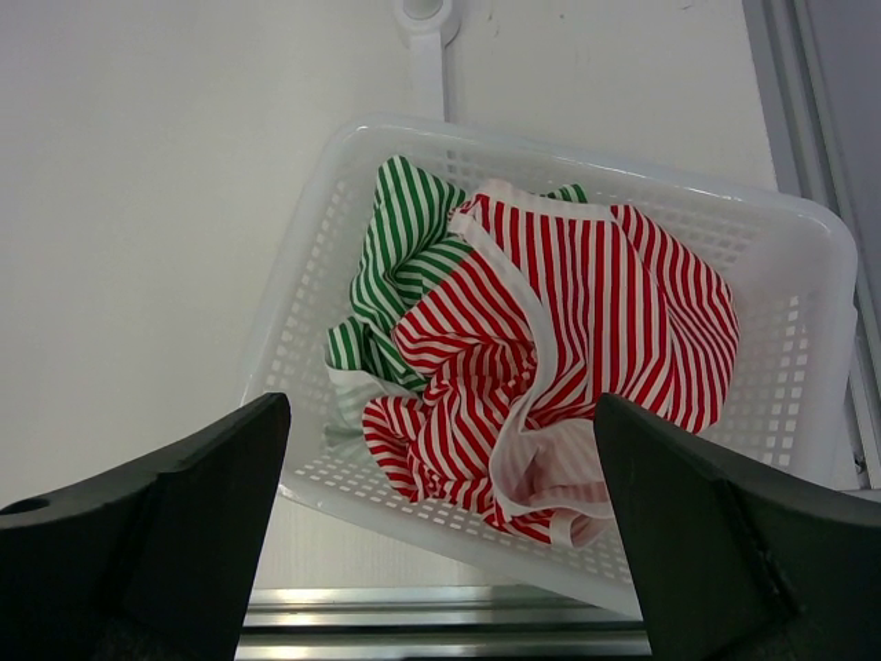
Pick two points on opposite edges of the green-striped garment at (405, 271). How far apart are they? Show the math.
Actual span: about 18.6 cm
Endpoints: (357, 427), (435, 177)
Span in the image = sqrt((435 - 357)^2 + (427 - 177)^2) = 262 px
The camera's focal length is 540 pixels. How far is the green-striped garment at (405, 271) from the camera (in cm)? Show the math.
Depth = focal length * actual span / span in the image = 540 * 18.6 / 262 = 38.3 cm
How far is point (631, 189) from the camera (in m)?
0.362
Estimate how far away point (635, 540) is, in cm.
11.9
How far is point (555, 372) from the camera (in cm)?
30.0
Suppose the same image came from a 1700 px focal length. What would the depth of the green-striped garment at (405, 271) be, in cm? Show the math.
Depth = focal length * actual span / span in the image = 1700 * 18.6 / 262 = 120.7 cm
